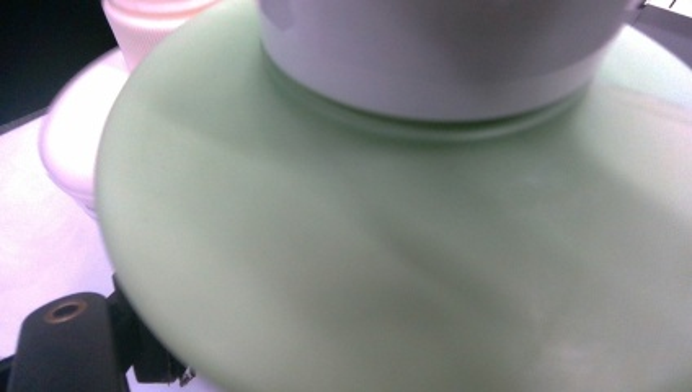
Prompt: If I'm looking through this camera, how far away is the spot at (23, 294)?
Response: It's 24.6cm away.

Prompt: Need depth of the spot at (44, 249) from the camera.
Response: 26.7cm, roughly.

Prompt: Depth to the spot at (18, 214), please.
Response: 28.3cm from the camera.

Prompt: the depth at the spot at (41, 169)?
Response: Its depth is about 30.9cm.

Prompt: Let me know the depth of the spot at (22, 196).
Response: About 29.2cm.

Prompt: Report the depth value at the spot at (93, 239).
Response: Estimated at 27.4cm.

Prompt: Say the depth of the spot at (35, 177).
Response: The camera is 30.4cm from the spot at (35, 177).

